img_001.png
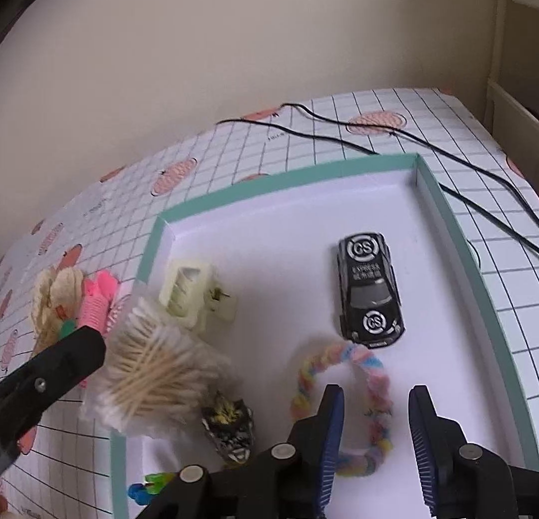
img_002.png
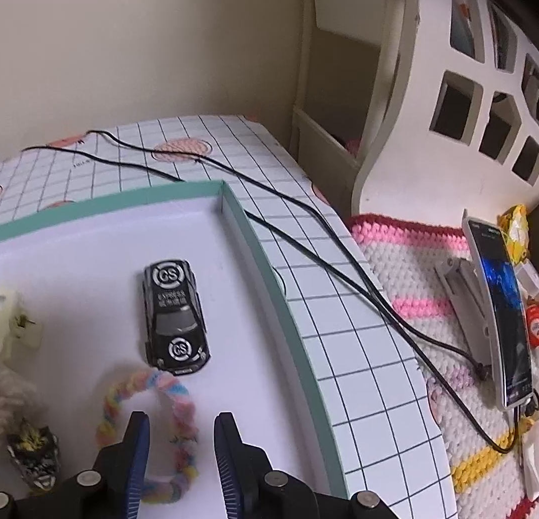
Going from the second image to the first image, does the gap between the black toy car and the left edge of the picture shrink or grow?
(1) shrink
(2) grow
2
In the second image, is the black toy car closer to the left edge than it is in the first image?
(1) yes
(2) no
1
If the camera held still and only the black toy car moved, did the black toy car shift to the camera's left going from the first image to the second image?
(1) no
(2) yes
2
